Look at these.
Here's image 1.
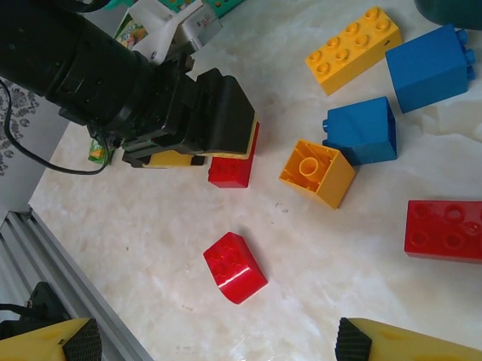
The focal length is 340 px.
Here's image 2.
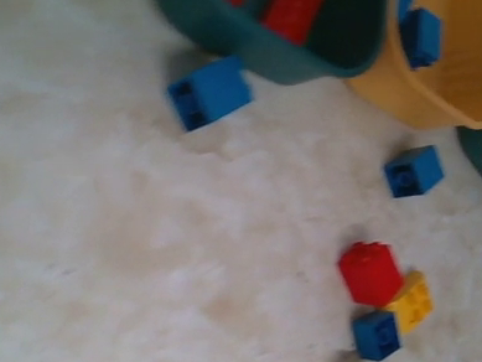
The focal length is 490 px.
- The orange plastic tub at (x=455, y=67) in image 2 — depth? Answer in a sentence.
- The depth is 46.7 cm.
